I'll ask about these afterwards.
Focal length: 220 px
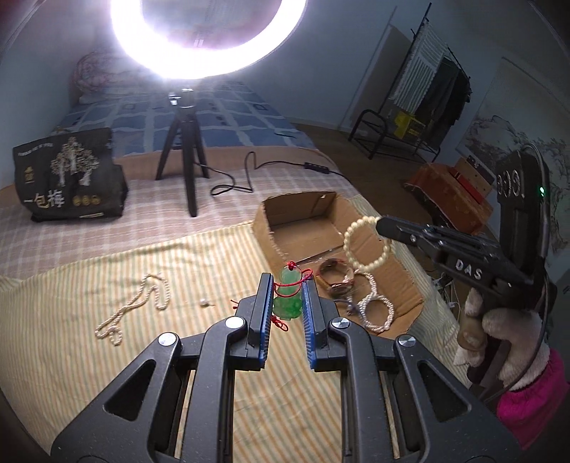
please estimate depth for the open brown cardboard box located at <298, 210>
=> about 381 millimetres
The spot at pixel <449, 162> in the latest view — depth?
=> about 2452 millimetres
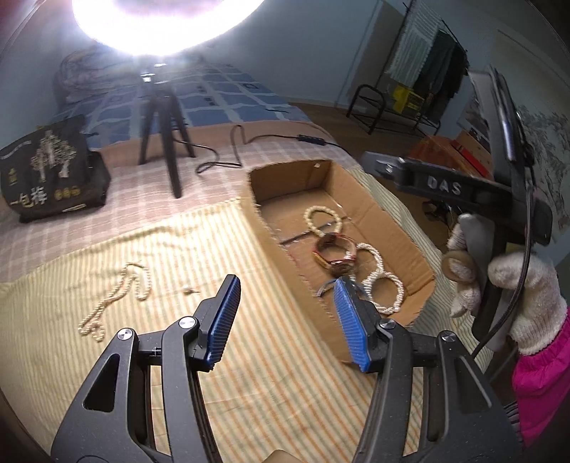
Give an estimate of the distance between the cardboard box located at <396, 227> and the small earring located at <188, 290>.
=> about 284 millimetres
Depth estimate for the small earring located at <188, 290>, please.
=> about 221 millimetres
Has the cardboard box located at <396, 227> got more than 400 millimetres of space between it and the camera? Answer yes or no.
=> no
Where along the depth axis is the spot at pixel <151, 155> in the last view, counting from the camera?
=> about 355 millimetres
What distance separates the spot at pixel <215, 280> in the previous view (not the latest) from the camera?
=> about 274 millimetres
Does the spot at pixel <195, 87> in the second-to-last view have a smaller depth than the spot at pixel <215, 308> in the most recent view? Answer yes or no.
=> no
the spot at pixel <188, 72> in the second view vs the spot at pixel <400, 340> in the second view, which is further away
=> the spot at pixel <188, 72> in the second view
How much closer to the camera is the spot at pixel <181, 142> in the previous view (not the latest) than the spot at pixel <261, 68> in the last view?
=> 1068 millimetres
